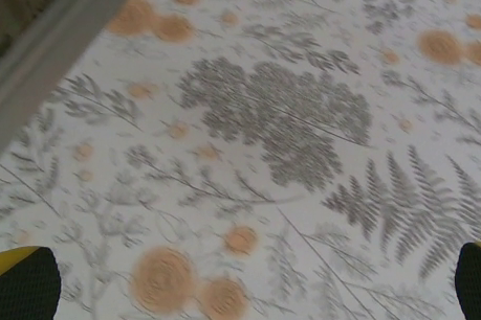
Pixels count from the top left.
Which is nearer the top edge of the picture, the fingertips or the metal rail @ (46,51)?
The metal rail @ (46,51)
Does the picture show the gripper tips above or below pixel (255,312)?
Above
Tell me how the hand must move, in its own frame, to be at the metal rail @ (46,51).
Left 174 mm, down 31 mm and forward 262 mm
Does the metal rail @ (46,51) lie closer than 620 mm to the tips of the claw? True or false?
True
